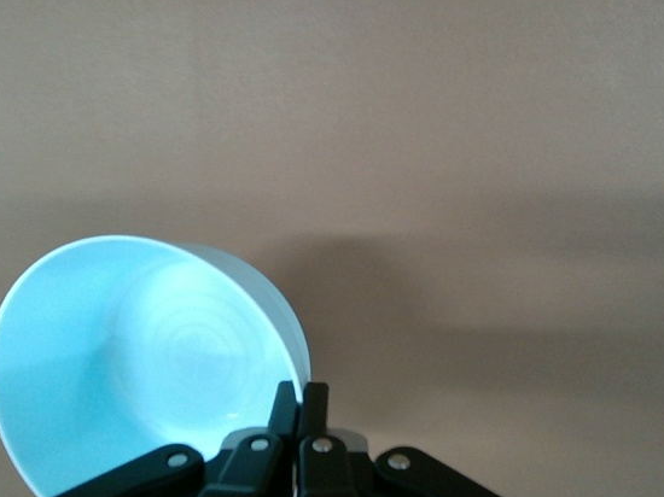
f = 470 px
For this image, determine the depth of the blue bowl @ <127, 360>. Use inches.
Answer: The depth is 8.0 inches.
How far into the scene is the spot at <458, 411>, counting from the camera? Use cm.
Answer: Roughly 26.8 centimetres.
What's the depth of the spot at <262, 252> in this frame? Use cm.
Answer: 26.5 centimetres or so.
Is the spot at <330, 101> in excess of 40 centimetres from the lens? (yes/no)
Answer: No
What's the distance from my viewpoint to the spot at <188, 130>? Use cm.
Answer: Approximately 25.6 centimetres.
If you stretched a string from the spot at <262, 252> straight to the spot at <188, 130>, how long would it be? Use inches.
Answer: It comes to 3.1 inches.
